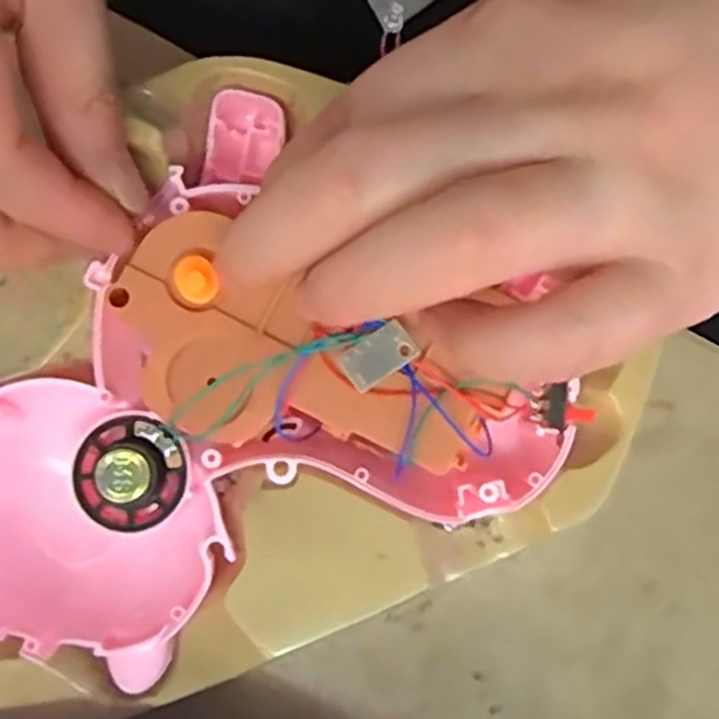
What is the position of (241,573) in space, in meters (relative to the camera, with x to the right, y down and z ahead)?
(-0.028, 0.051, 0.183)

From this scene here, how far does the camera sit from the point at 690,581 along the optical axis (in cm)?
22.9

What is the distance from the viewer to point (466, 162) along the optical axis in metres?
0.126

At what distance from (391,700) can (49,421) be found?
0.127m

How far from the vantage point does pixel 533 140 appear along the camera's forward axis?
12.8 cm

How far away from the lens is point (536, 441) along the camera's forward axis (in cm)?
18.7

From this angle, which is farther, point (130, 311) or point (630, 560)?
point (630, 560)

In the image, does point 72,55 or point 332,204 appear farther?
point 72,55

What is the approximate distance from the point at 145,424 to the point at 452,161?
107 millimetres

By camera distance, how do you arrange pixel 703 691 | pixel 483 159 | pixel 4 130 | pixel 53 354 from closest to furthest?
1. pixel 483 159
2. pixel 4 130
3. pixel 53 354
4. pixel 703 691

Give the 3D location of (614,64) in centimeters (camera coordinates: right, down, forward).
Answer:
(4.4, -5.1, 13.2)

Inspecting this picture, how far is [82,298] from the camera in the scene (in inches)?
7.52

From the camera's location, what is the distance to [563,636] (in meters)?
0.230

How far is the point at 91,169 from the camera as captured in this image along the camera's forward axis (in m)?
0.173

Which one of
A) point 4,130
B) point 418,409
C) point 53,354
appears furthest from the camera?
point 53,354

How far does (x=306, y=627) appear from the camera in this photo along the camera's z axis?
18.1 centimetres

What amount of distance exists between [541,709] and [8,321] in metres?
0.183

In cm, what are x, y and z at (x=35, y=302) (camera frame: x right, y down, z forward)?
(-8.0, -1.4, 19.1)

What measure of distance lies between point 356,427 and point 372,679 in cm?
9.9

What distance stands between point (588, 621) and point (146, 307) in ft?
0.517

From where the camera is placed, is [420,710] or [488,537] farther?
[420,710]

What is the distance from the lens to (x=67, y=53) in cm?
16.4

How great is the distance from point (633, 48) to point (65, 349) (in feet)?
0.470
